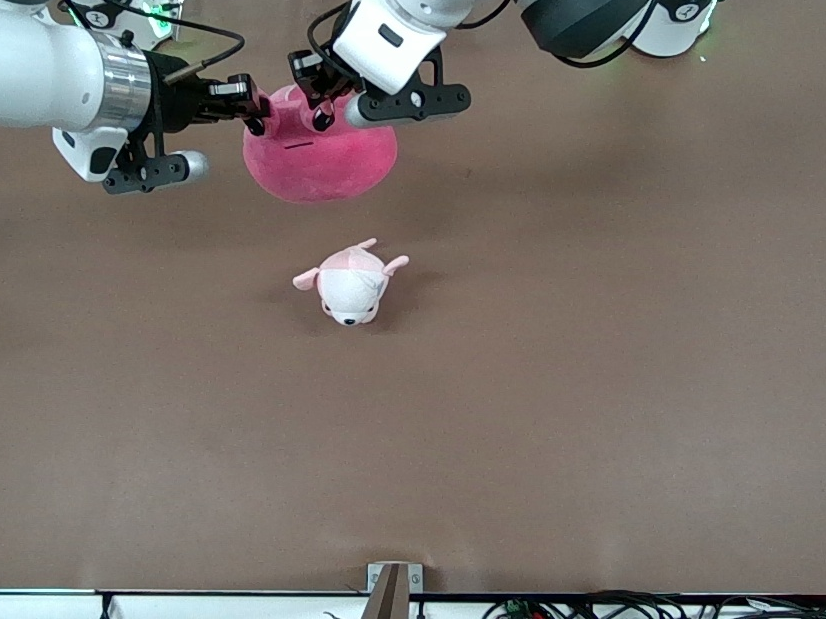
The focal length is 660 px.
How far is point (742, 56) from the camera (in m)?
1.28
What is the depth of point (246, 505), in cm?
100.6
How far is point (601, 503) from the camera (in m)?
0.99
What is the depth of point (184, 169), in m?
0.58
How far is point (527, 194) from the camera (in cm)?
118.2
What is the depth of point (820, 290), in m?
1.11
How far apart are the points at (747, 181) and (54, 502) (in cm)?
127.5
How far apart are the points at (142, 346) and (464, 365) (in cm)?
53.3
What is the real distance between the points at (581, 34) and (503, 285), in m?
0.64
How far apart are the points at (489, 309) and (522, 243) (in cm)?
13.6
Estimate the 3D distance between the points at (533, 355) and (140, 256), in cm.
69.3
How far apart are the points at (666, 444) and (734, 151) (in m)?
0.56
